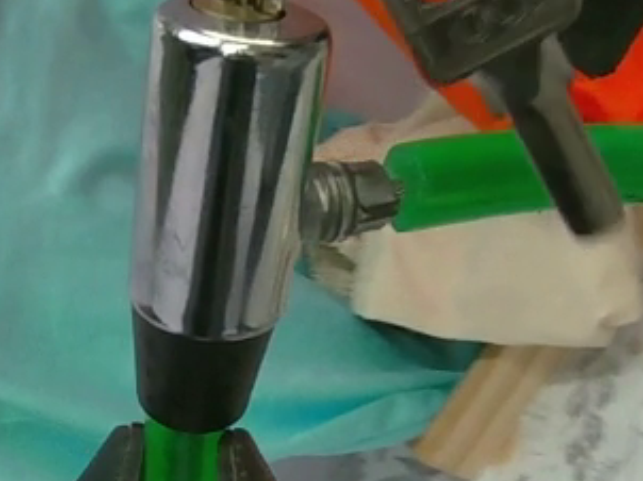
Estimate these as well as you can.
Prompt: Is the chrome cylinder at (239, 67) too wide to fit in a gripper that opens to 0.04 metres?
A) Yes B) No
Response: B

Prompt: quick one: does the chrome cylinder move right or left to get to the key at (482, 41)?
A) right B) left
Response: A

